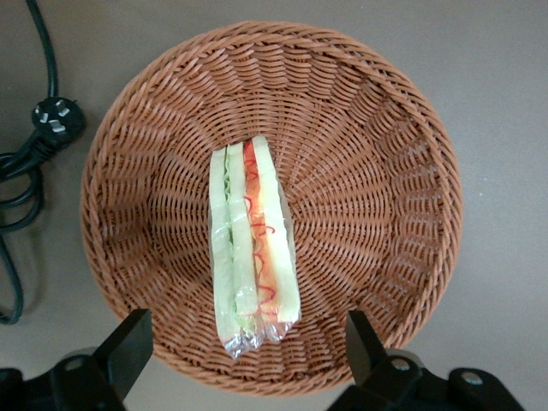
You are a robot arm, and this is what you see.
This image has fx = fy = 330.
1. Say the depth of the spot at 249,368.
Approximately 28.6 centimeters
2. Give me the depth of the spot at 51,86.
Approximately 28.5 centimeters
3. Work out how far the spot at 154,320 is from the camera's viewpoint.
Approximately 28.0 centimeters
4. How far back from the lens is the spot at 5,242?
Approximately 31.8 centimeters
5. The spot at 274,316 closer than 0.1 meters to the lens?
Nope
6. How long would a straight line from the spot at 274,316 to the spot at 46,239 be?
Approximately 25.6 centimeters
